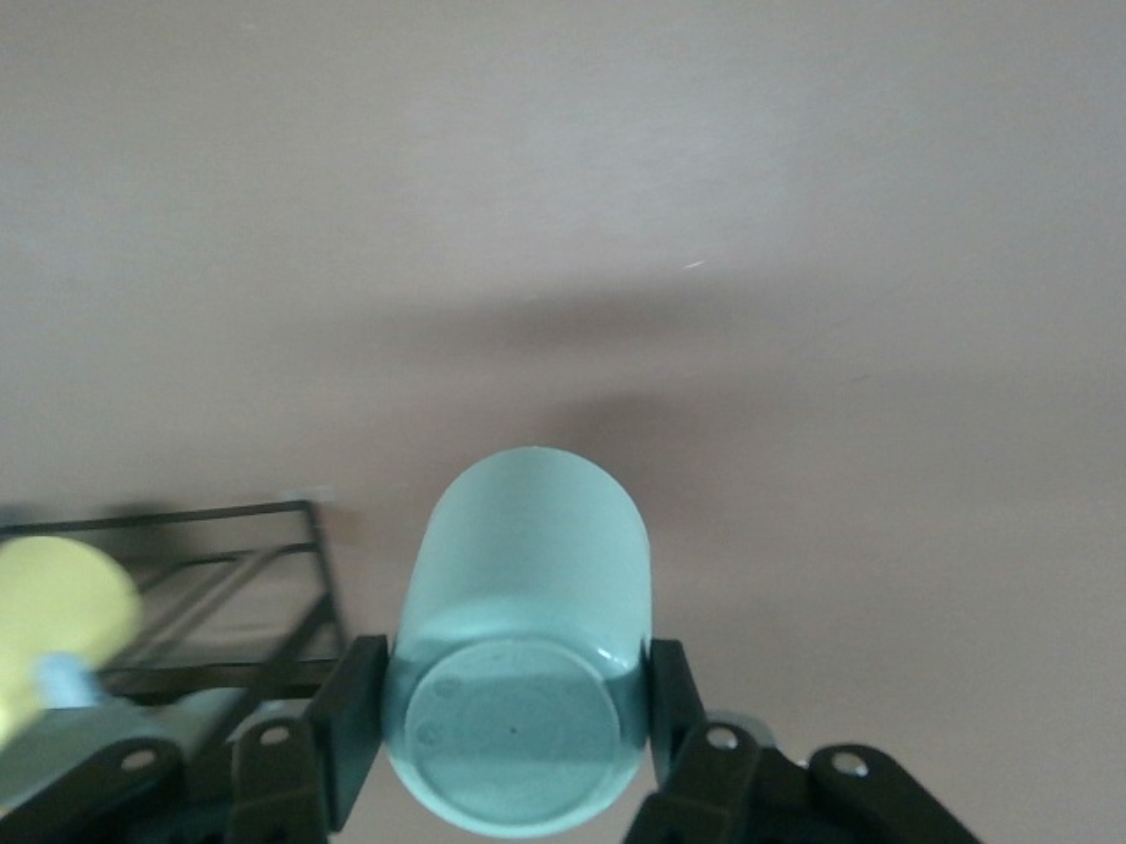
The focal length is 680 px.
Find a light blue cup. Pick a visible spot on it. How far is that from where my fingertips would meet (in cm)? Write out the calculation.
Where the fingertips would meet: pixel (522, 672), depth ~ 16.4 cm
Light blue cup: pixel (514, 698), depth ~ 13.2 cm
Forward = object depth - fingertip depth = 13.2 - 16.4 = -3.2 cm
Right of the fingertips ~ 0.1 cm
Down from the fingertips ~ -0.6 cm
Straight-line distance = sqrt(forward**2 + right**2 + down**2) = sqrt((-3.2)**2 + 0.1**2 + (-0.6)**2) = 3.3 cm
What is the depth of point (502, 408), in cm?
38.2
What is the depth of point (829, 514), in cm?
39.0
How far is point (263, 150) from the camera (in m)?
0.350
